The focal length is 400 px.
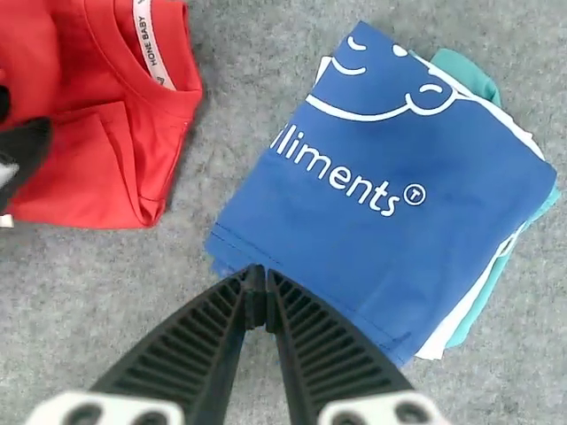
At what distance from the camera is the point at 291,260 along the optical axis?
0.231 meters

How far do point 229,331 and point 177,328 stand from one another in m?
0.013

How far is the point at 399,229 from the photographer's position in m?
0.234

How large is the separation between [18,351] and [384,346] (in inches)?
9.31

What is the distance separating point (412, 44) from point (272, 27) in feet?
0.315

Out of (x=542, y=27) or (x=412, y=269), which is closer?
(x=412, y=269)

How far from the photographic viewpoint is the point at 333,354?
0.092m

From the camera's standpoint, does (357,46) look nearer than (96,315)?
Yes

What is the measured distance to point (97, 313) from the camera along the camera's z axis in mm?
267

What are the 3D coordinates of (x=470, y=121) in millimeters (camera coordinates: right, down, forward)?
(98, -50, 220)

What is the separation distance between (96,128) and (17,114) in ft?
0.205

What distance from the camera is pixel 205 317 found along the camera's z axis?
4.08 inches

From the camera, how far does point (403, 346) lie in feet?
0.753

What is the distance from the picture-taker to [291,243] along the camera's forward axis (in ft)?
0.762

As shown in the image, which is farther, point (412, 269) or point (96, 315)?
point (96, 315)

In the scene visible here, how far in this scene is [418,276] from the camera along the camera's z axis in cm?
23.2

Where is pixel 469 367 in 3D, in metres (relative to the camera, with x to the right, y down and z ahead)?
(0.138, 0.120, 0.312)
